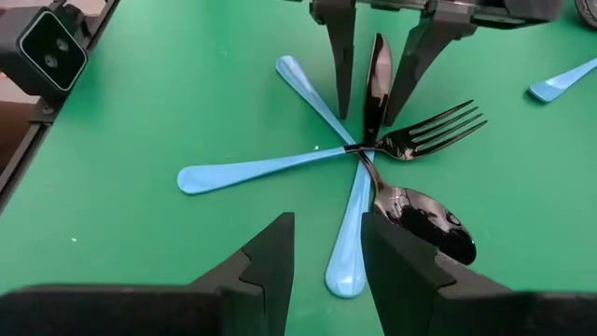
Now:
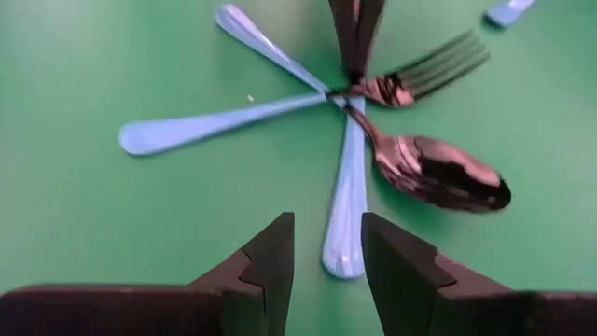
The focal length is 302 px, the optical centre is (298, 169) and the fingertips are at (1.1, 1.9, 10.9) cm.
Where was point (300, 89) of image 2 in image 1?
[336, 139]
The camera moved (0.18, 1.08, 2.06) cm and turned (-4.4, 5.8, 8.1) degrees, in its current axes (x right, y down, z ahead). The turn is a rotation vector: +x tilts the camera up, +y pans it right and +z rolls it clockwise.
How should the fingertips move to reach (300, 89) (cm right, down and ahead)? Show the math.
Same point in image 1: (336, 139)
Lens distortion: small
With the camera's turn undone = (336, 139) rotated by (4.4, -5.8, -8.1) degrees = (299, 113)
Parallax in y = 113 - 89 = 24 px
Pixels from centre = 113 - 169 = -56 px
Depth = (focal length * move down - pixels from centre * move ahead) / parallax = (302 * 1.08 - (-56) * 2.06) / 24 = (326.16 - (-115.36)) / 24 = 441.52 / 24 = 18.4 cm
Right of the camera = (x - centre x) * depth / focal length = (300 - 298) * 18.4 / 302 = 0.1 cm
Down from the camera = (y - centre y) * depth / focal length = (89 - 169) * 18.4 / 302 = -4.9 cm
From the fingertips = (right, down, depth) - fingertips = (0.1, -4.9, 18.4) - (1.1, 1.9, 10.9) = (-1.0, -6.8, 7.5) cm
Between the fingers? no
